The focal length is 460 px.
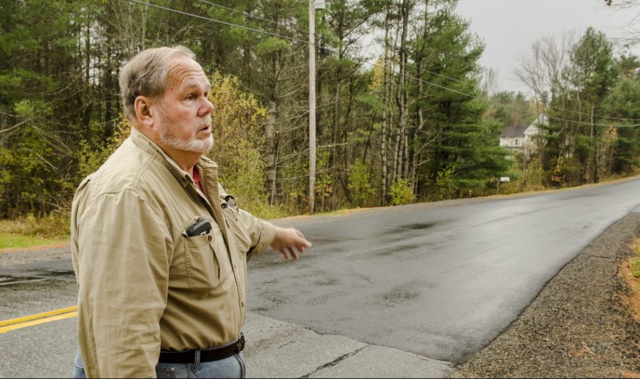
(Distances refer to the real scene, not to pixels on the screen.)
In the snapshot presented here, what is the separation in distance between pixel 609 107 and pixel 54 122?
5064 centimetres

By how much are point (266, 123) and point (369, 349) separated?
1771 cm

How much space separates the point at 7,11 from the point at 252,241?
19241 millimetres

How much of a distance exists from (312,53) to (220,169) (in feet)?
19.6

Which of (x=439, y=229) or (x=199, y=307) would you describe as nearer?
(x=199, y=307)

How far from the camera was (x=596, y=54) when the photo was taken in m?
43.0

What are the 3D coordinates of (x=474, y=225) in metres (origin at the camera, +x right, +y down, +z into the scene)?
(4.54, 1.05, 13.36)

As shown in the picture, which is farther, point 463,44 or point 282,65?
point 463,44

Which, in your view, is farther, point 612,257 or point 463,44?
point 463,44

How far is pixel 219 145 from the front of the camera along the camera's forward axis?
1547cm

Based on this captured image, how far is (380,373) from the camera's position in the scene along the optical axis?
3.76 meters

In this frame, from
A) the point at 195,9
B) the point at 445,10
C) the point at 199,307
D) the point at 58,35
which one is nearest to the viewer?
the point at 199,307

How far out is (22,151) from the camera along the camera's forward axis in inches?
730

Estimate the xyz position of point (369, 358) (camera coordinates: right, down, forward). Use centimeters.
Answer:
(44, 151, 406)

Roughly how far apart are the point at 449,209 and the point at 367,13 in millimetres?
12559

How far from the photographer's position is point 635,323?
532cm

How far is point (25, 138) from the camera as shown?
1859 cm

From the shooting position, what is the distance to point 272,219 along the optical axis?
50.5 ft

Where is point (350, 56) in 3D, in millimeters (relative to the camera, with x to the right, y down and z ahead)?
(1746, -7650, 26219)

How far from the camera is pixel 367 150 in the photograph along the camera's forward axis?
32.7m

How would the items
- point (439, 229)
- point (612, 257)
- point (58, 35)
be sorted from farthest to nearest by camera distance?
point (58, 35)
point (439, 229)
point (612, 257)

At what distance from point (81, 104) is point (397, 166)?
18.2 metres

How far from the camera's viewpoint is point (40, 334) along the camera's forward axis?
4.36m
